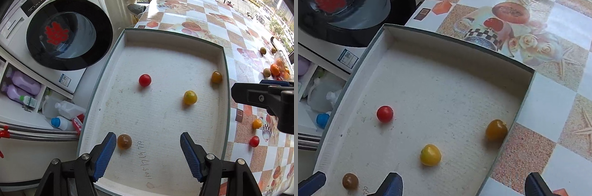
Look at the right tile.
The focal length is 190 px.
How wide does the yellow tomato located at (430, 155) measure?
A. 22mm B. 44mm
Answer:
A
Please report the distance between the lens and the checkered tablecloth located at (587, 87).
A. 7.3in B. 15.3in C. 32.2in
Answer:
A
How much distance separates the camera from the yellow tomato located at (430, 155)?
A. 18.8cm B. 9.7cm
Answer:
A
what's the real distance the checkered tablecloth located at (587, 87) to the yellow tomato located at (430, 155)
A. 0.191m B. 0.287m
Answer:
A
